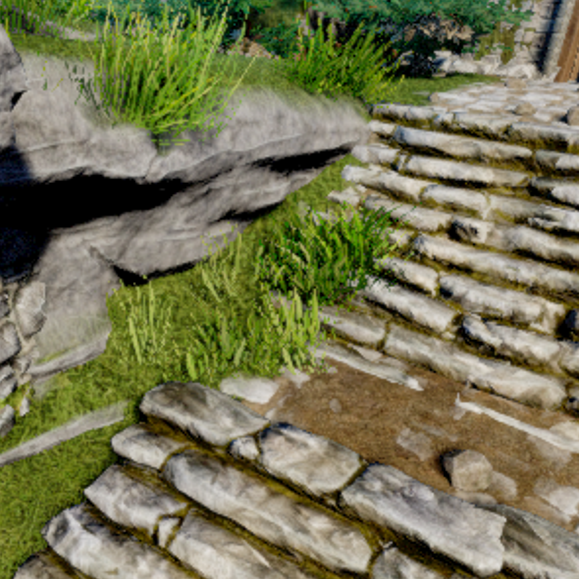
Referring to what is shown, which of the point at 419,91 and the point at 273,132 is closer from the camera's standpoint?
the point at 273,132

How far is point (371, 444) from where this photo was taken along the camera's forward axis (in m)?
4.40

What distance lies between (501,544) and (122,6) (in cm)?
753

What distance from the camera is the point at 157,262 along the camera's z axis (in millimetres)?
5465

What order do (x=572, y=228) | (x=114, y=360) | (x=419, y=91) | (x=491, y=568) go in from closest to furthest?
(x=491, y=568) → (x=114, y=360) → (x=572, y=228) → (x=419, y=91)

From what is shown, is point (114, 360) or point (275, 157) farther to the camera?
point (275, 157)

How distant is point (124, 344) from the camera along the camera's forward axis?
4.93 m

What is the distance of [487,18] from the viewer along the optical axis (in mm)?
8459

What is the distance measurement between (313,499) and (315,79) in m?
4.48

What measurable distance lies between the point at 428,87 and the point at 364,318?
4.31 meters

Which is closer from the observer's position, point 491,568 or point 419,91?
point 491,568

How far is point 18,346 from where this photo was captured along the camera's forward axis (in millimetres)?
4528

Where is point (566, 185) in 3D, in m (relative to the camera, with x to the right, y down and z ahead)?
(2.51, -0.90, 6.17)

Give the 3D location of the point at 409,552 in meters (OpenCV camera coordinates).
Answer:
(0.71, 1.57, 3.63)

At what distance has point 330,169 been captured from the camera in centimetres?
690

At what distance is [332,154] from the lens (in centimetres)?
680

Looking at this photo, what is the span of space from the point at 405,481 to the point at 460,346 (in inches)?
66.5

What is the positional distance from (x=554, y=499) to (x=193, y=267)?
3.51 m

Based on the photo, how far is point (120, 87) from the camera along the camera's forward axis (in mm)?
4701

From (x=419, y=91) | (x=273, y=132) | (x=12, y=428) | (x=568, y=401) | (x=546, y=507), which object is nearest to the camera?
(x=546, y=507)

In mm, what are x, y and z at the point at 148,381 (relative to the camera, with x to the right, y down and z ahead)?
(-1166, 769, 5012)

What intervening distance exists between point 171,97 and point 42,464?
285cm

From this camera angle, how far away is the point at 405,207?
6.43m
